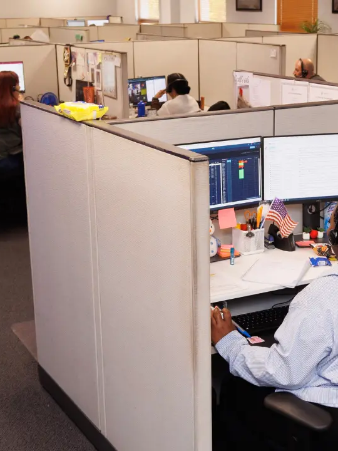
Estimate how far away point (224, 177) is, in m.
2.729
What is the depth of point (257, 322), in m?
2.439
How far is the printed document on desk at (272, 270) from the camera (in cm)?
258.6
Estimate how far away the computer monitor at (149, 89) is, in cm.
588.3
